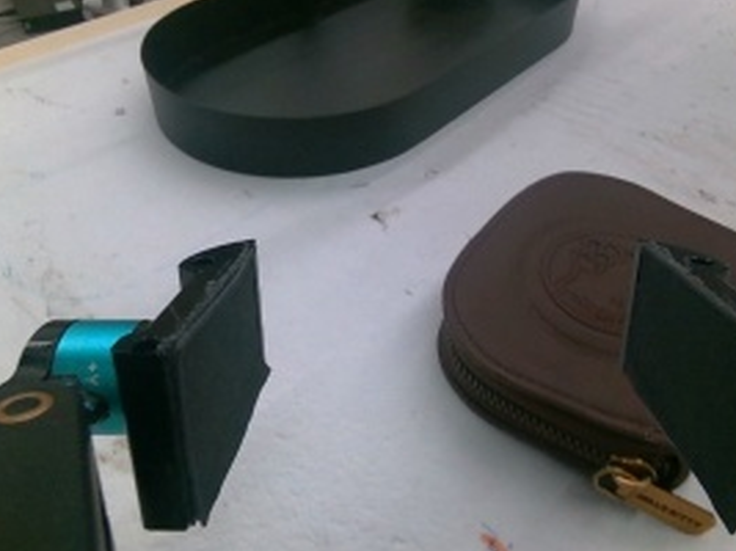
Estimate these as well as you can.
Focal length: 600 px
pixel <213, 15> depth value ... 0.343 meters
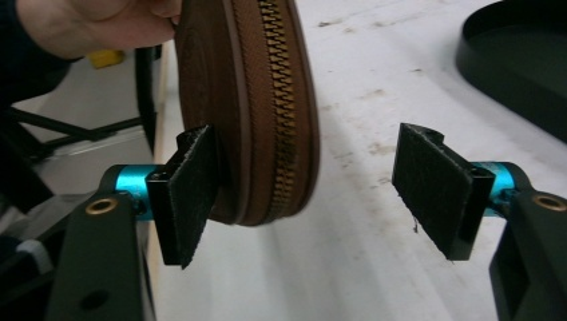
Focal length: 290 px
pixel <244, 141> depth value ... 0.108 meters
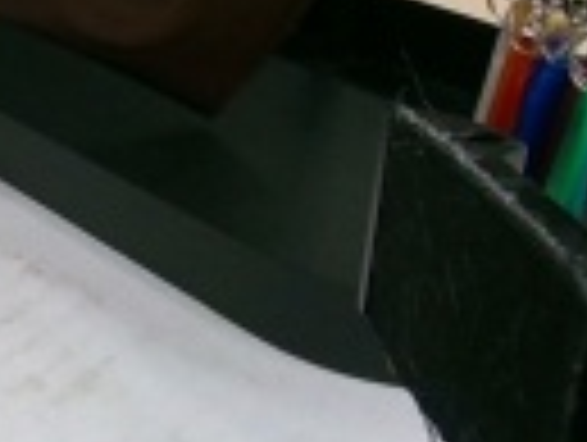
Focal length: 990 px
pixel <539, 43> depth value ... 0.293 meters
